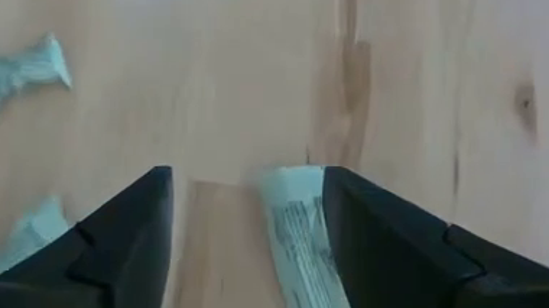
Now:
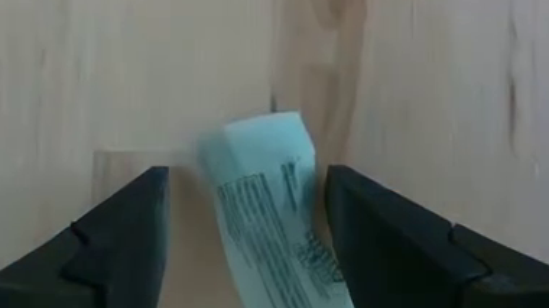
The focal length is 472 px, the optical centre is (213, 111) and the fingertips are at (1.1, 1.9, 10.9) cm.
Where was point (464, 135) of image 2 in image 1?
[426, 191]
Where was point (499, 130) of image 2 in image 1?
[448, 190]
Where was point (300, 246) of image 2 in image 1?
[324, 249]
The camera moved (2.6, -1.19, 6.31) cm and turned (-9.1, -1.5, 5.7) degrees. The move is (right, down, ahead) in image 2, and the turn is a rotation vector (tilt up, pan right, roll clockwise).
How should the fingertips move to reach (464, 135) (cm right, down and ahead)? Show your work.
Same point in image 1: (426, 191)
Lens distortion: small
Without the rotation = (426, 191) rotated by (9.1, 1.5, -5.7) degrees = (442, 94)
Parallax in y = 94 - 135 = -41 px
Pixels from centre = 94 - 111 = -17 px
Depth = (focal length * move down - pixels from centre * move ahead) / parallax = (472 * (-1.19) - (-17) * 6.31) / (-41) = (-561.68 - (-107.27)) / (-41) = -454.41 / (-41) = 11.1 cm
Right of the camera = (x - centre x) * depth / focal length = (464 - 213) * 11.1 / 472 = 5.9 cm
Down from the camera = (y - centre y) * depth / focal length = (135 - 111) * 11.1 / 472 = 0.6 cm
From the fingertips = (right, down, depth) - fingertips = (5.9, 0.6, 11.1) - (1.1, 1.9, 10.9) = (4.8, -1.3, 0.2) cm
Between the fingers? maybe
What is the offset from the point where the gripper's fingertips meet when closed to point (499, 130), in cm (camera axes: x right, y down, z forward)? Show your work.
Same point in image 1: (448, 190)
Lens distortion: small
Without the rotation = (448, 190) rotated by (9.1, 1.5, -5.7) degrees = (464, 91)
Parallax in y = 91 - 130 = -39 px
Pixels from centre = 91 - 111 = -20 px
Depth = (focal length * move down - pixels from centre * move ahead) / parallax = (472 * (-1.19) - (-20) * 6.31) / (-39) = (-561.68 - (-126.2)) / (-39) = -435.48 / (-39) = 11.2 cm
Right of the camera = (x - centre x) * depth / focal length = (499 - 213) * 11.2 / 472 = 6.8 cm
Down from the camera = (y - centre y) * depth / focal length = (130 - 111) * 11.2 / 472 = 0.5 cm
From the fingertips = (right, down, depth) - fingertips = (6.8, 0.5, 11.2) - (1.1, 1.9, 10.9) = (5.7, -1.4, 0.3) cm
Between the fingers? no
